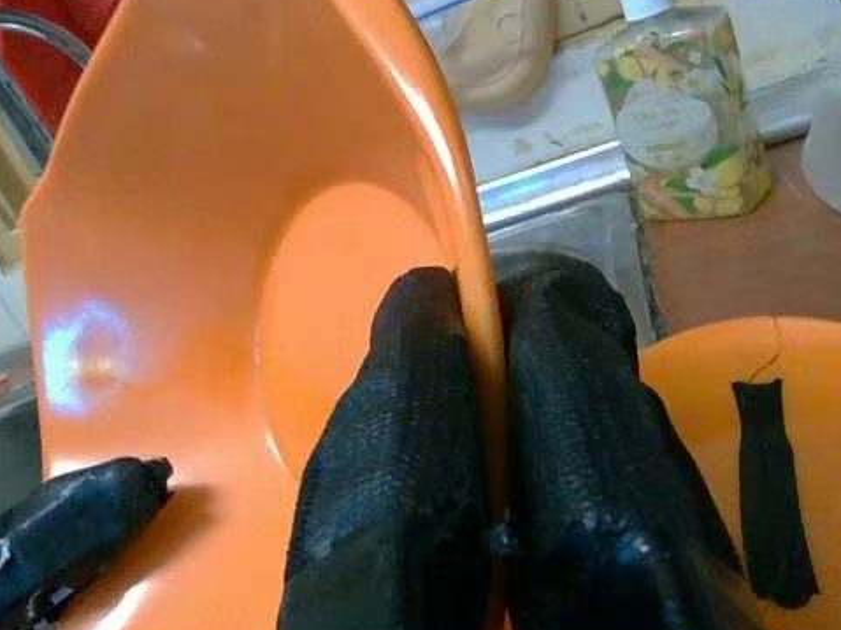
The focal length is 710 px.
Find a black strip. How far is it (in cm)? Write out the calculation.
Location: (771, 483)
Endpoints: (740, 499), (797, 489)
Apparent size = sqrt((797 - 740)^2 + (499 - 489)^2) = 58 px
Actual size: about 1.8 cm
Distance from the camera = focal length * actual size / apparent size = 710 * 1.8 / 58 = 22.0 cm
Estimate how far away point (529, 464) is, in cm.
6.4
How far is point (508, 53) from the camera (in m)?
0.542
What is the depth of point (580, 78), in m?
0.553
